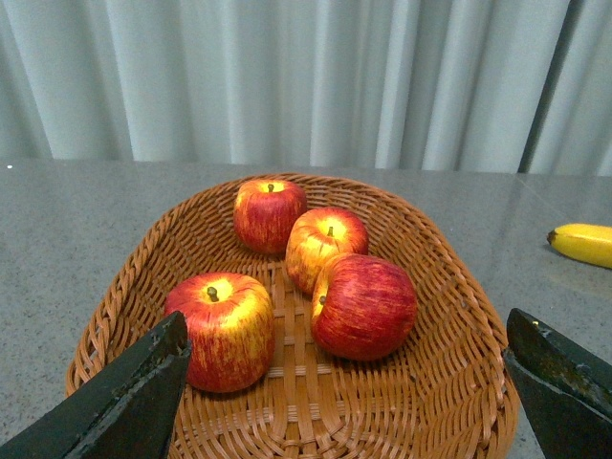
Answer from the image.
> what is distance of the spot at (587, 301) to the camera
35.0 cm
> Now find how far the spot at (150, 363) is from the spot at (587, 301).
40.1 cm
> the spot at (199, 49) further than 30 cm from cam
yes
> How much distance separates the camera from the spot at (536, 80)?
56.9 cm
